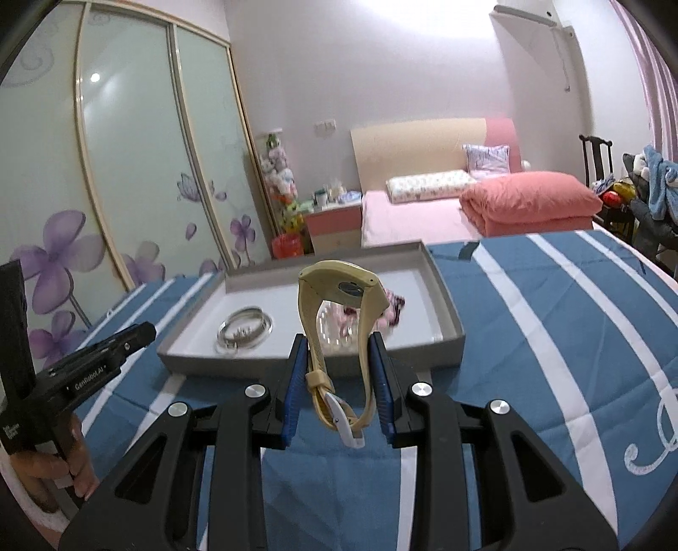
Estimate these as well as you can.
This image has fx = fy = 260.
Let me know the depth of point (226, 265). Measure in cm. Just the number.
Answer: 168.4
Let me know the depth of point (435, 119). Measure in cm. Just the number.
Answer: 179.2
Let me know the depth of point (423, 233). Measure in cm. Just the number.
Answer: 124.1
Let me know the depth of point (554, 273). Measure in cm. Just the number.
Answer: 27.1
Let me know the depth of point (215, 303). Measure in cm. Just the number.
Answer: 38.5
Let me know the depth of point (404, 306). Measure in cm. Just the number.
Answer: 29.5
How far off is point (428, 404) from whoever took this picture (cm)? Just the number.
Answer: 6.7
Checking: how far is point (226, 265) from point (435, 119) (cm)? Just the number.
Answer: 200.3
